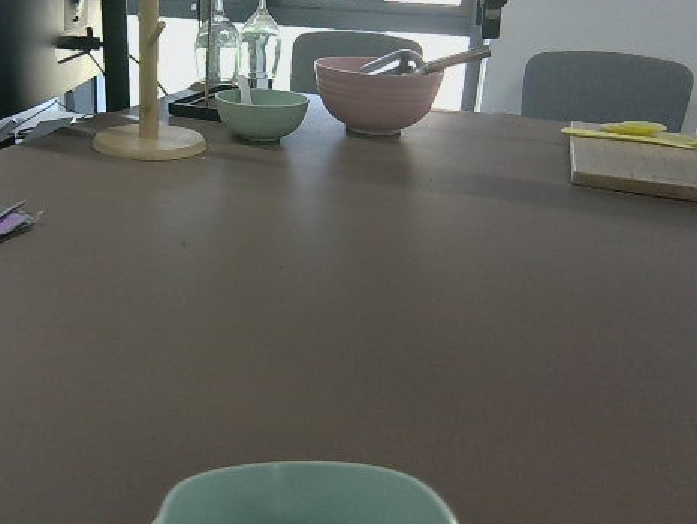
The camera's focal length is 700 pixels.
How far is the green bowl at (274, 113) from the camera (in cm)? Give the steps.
True size: about 11.7 cm
Opposite edges: (220, 115), (304, 115)
Apparent size = 304 - 220 = 84 px
Depth = focal length * true size / apparent size = 700 * 11.7 / 84 = 97.5 cm
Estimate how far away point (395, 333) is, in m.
0.48
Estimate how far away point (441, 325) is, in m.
0.49
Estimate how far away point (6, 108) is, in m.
0.93
